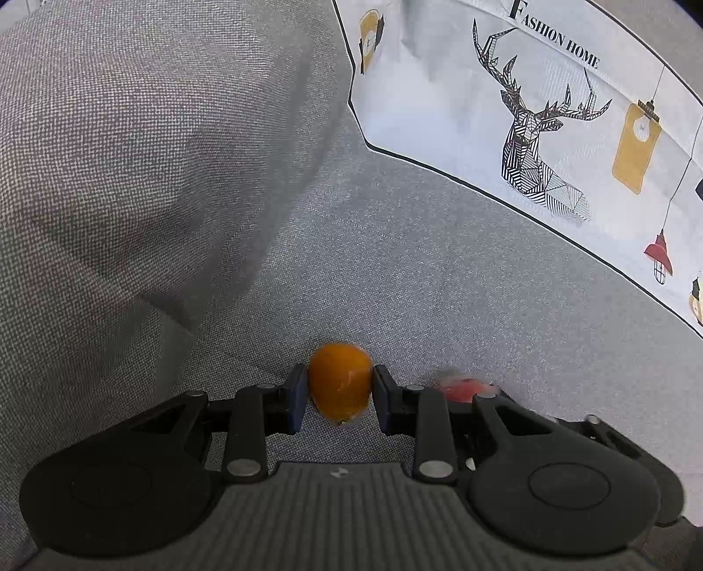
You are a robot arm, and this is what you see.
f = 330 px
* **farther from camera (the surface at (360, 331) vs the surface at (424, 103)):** The surface at (424, 103).
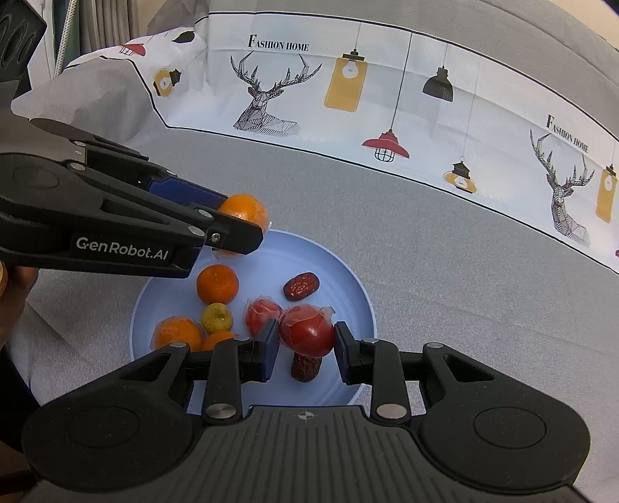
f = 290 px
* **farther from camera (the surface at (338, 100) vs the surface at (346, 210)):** The surface at (338, 100).
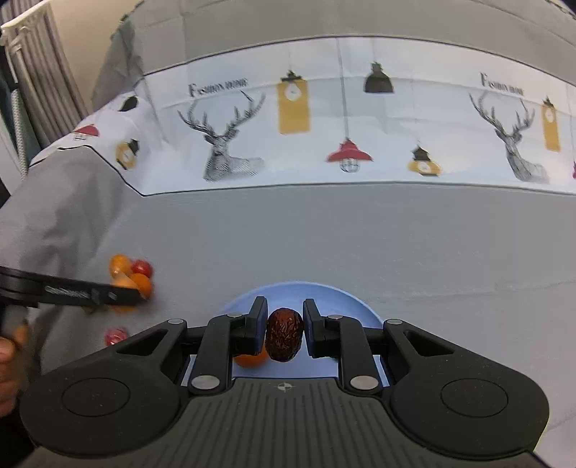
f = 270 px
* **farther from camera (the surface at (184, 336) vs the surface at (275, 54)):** The surface at (275, 54).
